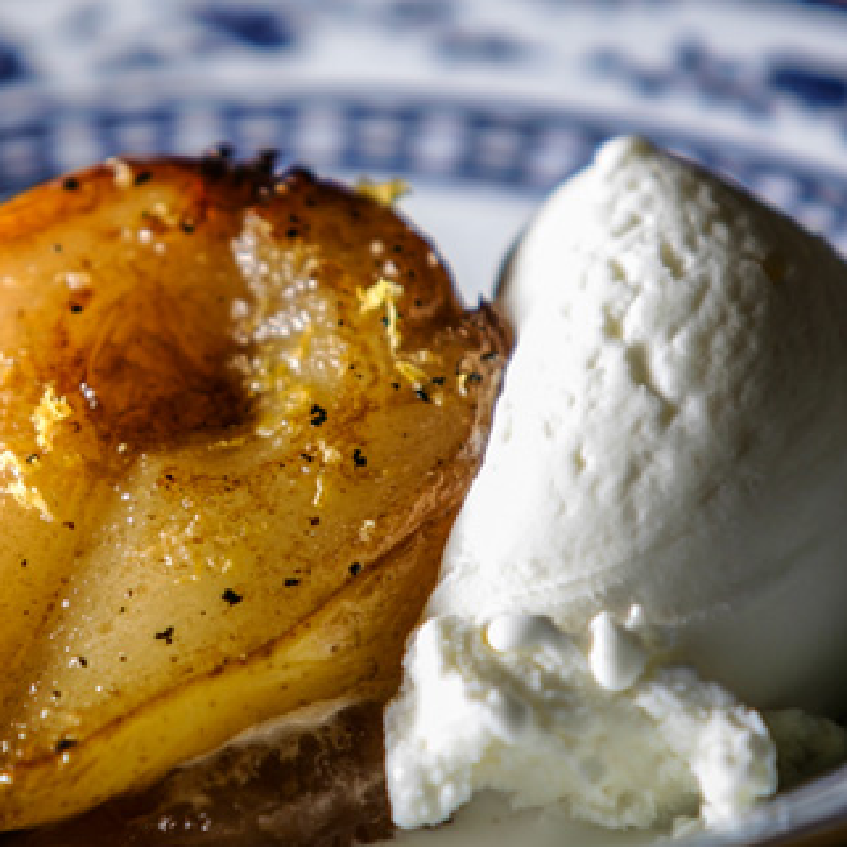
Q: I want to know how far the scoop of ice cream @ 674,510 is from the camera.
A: 29.1 centimetres.
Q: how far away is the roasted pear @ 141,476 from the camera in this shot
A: 29.9 centimetres.
